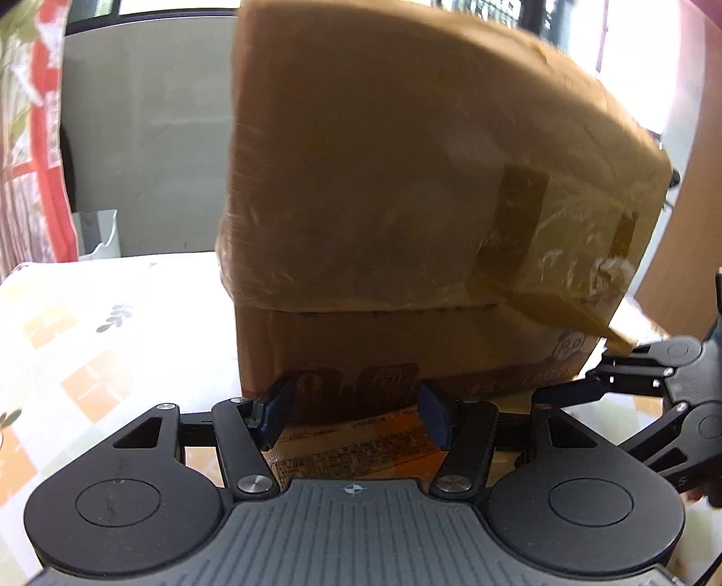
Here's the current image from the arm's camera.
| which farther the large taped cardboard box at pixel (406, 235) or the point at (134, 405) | point at (134, 405) |
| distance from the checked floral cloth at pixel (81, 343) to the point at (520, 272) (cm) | 31.7 |
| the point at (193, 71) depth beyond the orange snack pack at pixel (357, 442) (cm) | 73.7 |
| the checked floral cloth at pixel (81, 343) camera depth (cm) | 21.0 |
